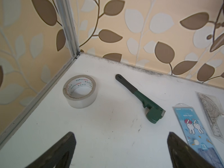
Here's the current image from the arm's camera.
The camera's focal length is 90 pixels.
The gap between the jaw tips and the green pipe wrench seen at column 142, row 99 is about 24.8 centimeters.
